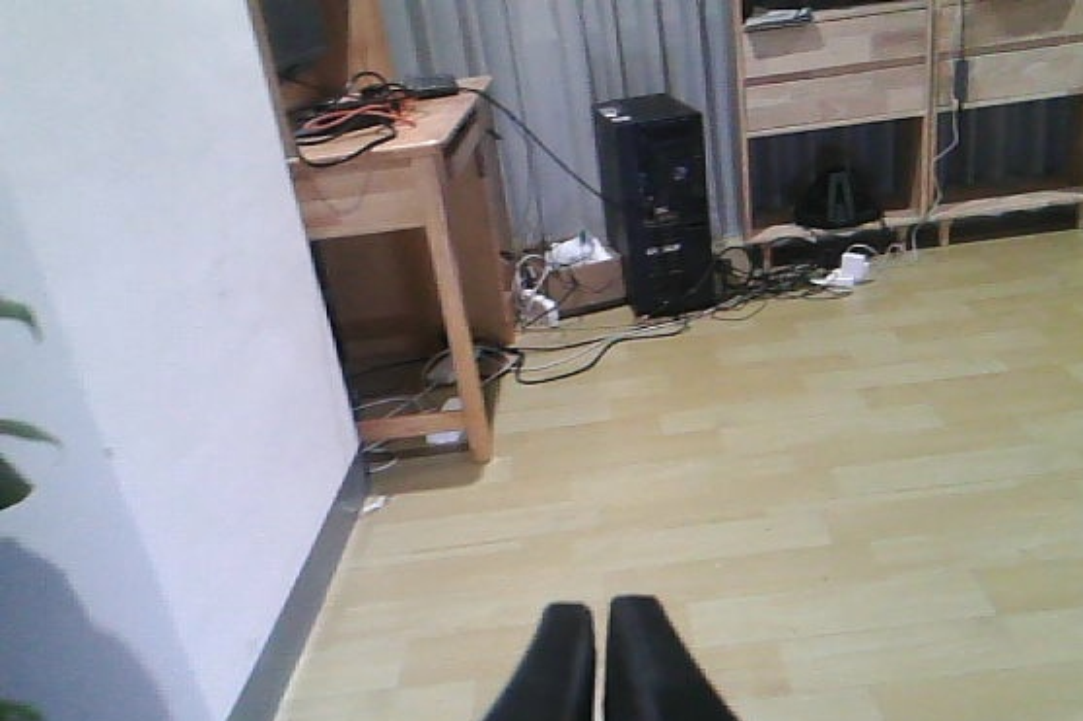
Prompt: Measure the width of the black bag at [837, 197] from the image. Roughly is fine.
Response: The real width of the black bag at [837, 197] is roughly 22 cm.

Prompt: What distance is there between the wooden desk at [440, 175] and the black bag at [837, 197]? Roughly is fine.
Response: A string stretched from the wooden desk at [440, 175] to the black bag at [837, 197] would measure 160 cm.

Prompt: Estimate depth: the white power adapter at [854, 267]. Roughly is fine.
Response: From the lens, the white power adapter at [854, 267] is about 299 cm away.

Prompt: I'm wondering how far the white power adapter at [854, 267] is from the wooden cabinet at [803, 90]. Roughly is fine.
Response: A straight line from the wooden cabinet at [803, 90] to the white power adapter at [854, 267] would be 56 cm long.

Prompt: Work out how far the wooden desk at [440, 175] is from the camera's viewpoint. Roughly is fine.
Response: The estimated depth of the wooden desk at [440, 175] from the camera is 200 cm.

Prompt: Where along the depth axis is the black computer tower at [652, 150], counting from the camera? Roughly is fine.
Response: The image puts the black computer tower at [652, 150] at a depth of 273 cm.

